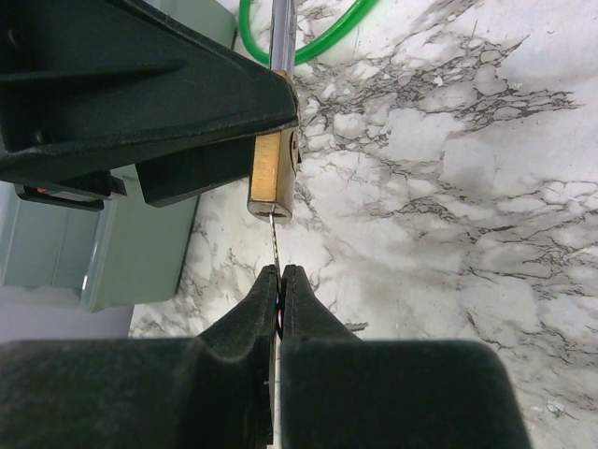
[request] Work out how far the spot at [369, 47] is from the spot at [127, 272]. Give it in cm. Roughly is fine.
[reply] That's roughly 36 cm.
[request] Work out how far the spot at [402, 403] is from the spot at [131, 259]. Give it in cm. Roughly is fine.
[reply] That's roughly 46 cm.
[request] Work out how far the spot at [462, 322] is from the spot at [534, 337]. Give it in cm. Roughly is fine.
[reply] That's roughly 4 cm.
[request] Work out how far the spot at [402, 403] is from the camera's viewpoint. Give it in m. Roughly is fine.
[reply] Depth: 0.03 m.
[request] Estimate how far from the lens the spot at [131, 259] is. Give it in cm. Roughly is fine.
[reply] That's 44 cm.
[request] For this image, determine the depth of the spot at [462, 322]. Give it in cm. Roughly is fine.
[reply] Close to 23 cm.
